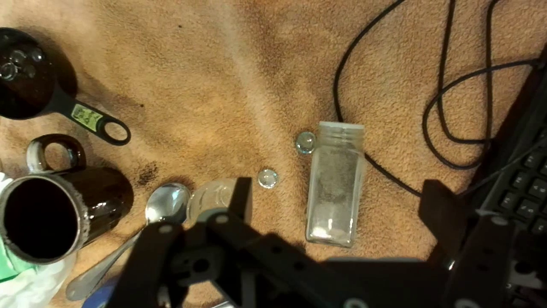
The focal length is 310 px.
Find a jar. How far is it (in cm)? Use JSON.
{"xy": [336, 174], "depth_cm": 26.5}
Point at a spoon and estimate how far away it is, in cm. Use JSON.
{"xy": [168, 200], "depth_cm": 30.9}
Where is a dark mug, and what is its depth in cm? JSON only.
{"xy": [63, 205], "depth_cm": 27.0}
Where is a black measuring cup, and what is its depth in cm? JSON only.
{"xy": [33, 95], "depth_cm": 32.3}
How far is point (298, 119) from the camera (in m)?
0.299
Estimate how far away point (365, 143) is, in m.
0.294
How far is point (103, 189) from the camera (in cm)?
28.5
